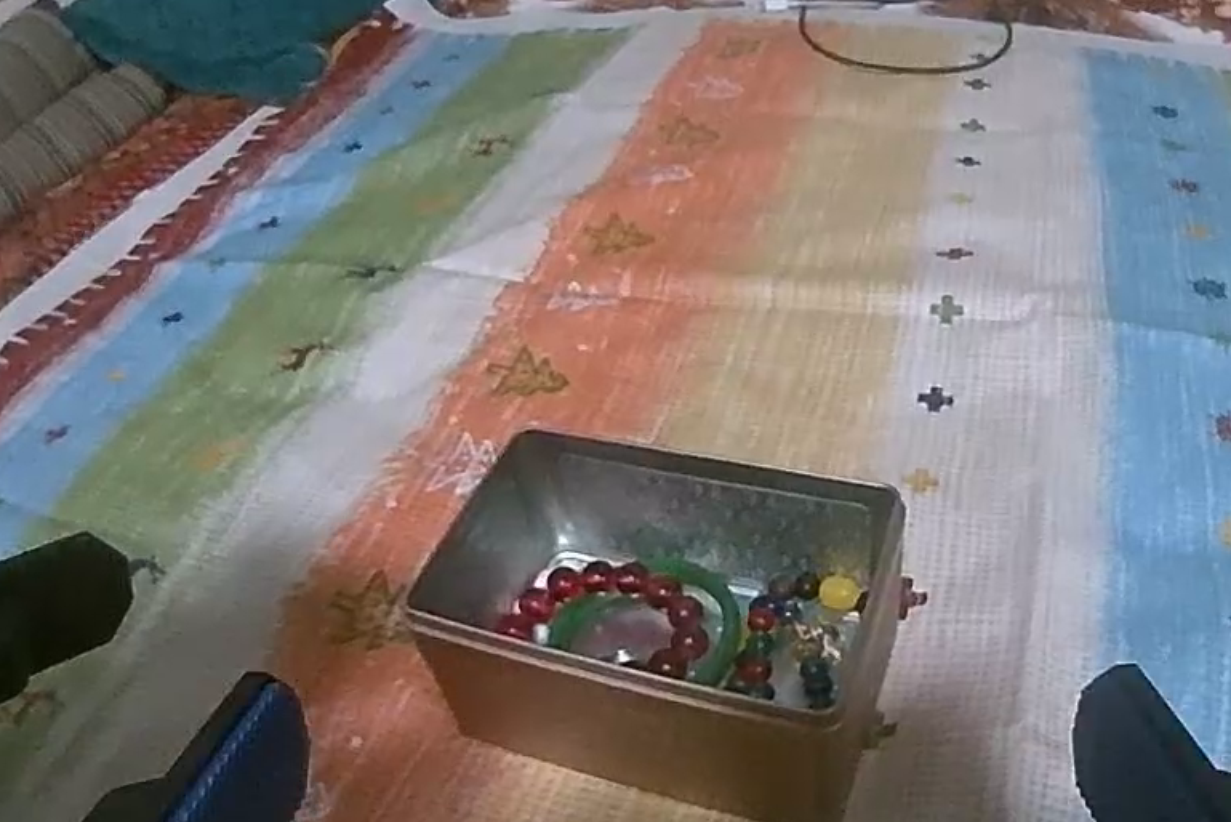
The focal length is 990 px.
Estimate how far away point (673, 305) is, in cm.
51.1
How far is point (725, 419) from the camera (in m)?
0.445
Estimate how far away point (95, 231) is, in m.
0.668
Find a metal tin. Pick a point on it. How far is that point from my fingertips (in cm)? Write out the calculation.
Where the fingertips would meet: at (714, 693), depth ≈ 12.9 cm
Metal tin: at (644, 736), depth ≈ 28.5 cm
Ahead = object depth - fingertip depth = 28.5 - 12.9 = 15.6 cm
Right of the fingertips ≈ -2.0 cm
Down from the fingertips ≈ 5.8 cm
Straight-line distance = sqrt(ahead^2 + right^2 + down^2) = sqrt(15.6^2 + (-2.0)^2 + 5.8^2) = 16.8 cm
